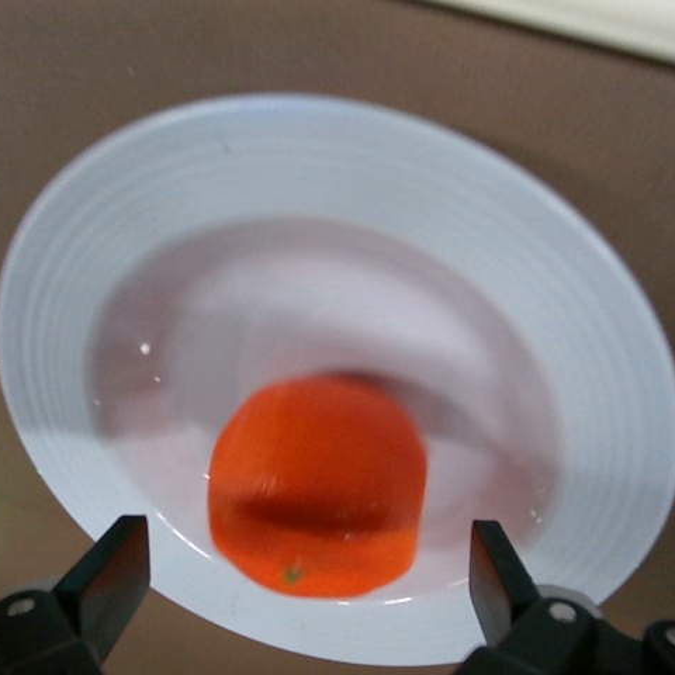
Question: Please check if the plate at <341, 211>'s width goes beyond 4 inches. True or false?
Answer: True

Question: How far does the camera sit from the plate at <341, 211>?
Answer: Approx. 5.5 inches

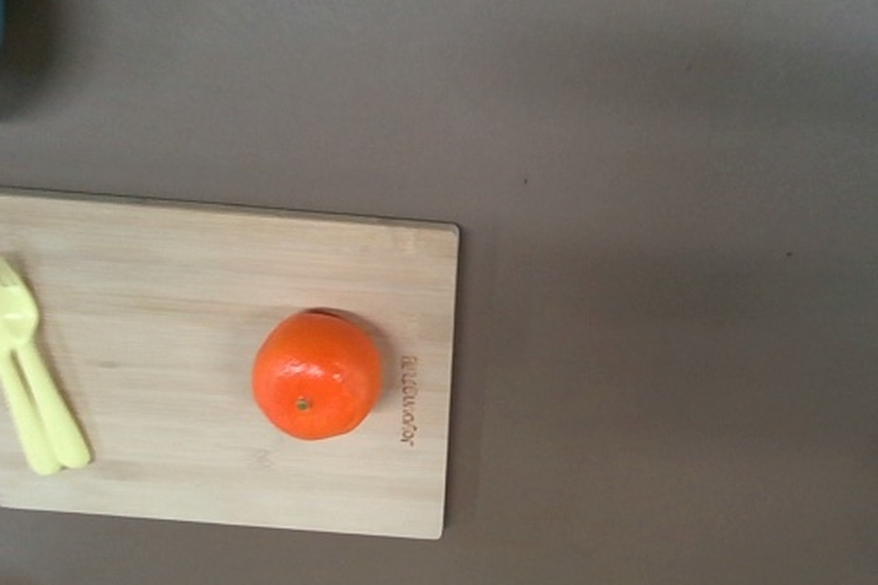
Question: Please check if the orange at <318, 373>'s width goes beyond 5 inches. True or false?
Answer: False

Question: How far does the camera sit from the board at <156, 360>?
Answer: Approx. 17.4 inches

